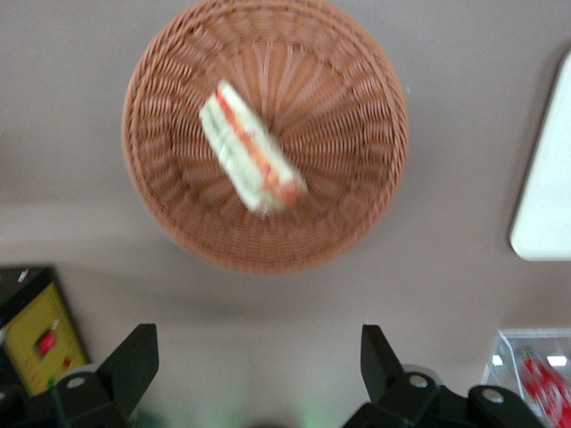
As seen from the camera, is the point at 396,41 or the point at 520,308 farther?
the point at 520,308

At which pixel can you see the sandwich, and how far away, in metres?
(252, 150), 0.308 metres

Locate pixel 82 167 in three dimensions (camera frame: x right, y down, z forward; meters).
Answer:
(-0.251, -0.063, 0.420)

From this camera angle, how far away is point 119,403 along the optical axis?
0.379ft

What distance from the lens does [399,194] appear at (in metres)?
0.43

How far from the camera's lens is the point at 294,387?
576 millimetres

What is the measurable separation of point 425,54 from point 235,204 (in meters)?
0.27

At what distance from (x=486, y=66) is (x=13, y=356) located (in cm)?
62.2

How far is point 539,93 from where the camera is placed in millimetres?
379

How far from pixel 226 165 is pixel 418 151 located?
0.23 metres

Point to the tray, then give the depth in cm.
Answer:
[549, 197], 42.6 cm

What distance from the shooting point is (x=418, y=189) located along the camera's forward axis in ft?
1.40

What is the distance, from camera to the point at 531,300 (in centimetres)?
49.6

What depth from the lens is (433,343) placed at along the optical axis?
0.53 m

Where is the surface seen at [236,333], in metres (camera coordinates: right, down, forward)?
(-0.078, 0.175, 0.528)

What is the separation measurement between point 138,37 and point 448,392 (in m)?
0.41

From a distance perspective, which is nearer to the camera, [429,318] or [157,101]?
[157,101]

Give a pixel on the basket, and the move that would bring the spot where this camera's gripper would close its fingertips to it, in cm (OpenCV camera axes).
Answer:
(357, 205), offset (9.2, -6.8, 23.8)

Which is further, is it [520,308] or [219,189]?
[520,308]

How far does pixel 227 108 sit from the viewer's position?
0.34 meters
